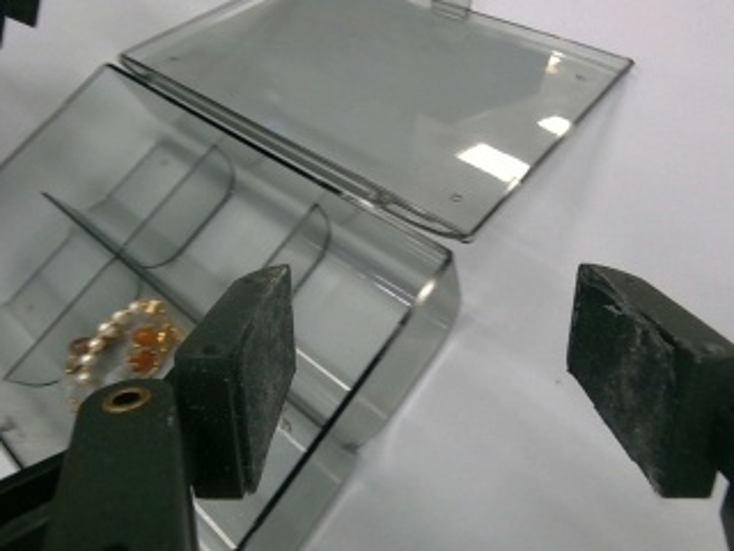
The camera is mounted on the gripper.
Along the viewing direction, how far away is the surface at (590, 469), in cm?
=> Roughly 14.6 cm.
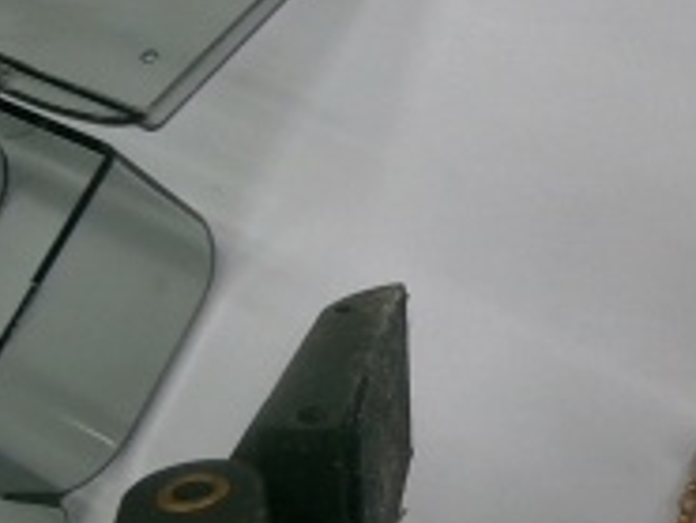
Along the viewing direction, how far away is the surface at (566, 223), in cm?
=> Roughly 16.0 cm.
